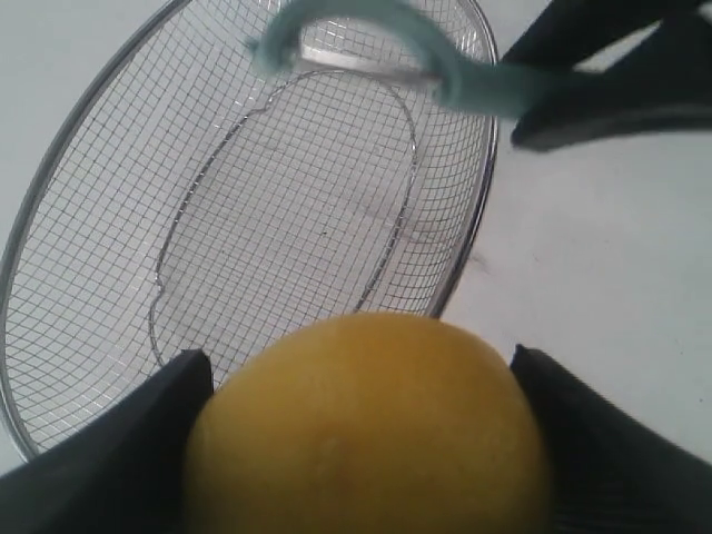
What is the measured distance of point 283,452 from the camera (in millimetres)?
80

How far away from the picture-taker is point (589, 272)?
285 millimetres

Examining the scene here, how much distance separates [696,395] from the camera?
258 millimetres

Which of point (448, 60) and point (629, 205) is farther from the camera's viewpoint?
point (629, 205)

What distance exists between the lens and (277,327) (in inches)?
11.81

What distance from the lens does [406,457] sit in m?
0.078

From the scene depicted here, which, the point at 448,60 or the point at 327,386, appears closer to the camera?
the point at 327,386

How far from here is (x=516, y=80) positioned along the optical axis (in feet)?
0.474

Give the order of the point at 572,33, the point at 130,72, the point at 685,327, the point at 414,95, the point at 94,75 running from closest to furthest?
1. the point at 572,33
2. the point at 685,327
3. the point at 130,72
4. the point at 414,95
5. the point at 94,75

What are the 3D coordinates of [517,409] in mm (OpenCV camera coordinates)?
(26, 27, 88)

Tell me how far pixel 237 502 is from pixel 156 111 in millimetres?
277

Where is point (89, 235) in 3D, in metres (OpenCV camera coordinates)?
(-0.143, -0.004, 0.297)

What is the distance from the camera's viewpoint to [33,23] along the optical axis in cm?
40.9

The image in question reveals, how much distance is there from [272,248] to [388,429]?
243 mm

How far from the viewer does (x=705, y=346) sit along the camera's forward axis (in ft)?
0.867

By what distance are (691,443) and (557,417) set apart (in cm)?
20.7

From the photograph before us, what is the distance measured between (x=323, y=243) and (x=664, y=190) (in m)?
0.185

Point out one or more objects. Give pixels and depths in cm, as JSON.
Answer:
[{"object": "lemon", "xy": [368, 428], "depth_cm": 7.9}, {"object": "peeler", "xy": [368, 35], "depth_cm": 32.7}, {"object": "basket", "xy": [66, 156], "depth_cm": 28.4}]
